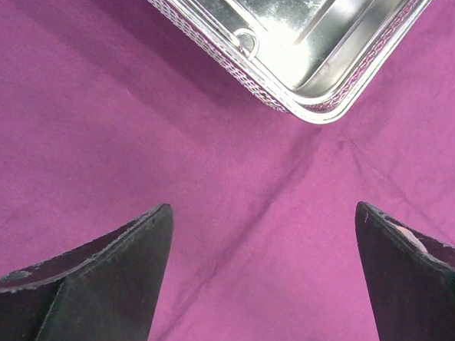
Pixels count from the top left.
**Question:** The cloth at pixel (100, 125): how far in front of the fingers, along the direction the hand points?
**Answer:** The cloth at pixel (100, 125) is 0.087 m ahead.

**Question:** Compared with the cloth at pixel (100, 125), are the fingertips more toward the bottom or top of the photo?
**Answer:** The fingertips are nearer the bottom of the photo than the cloth at pixel (100, 125).

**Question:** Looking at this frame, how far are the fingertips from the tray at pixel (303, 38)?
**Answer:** It's 0.161 m.

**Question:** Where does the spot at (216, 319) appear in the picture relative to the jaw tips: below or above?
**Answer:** In the picture, the spot at (216, 319) is below the jaw tips.

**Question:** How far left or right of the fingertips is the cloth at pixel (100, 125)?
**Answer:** Close to 0.112 m left.

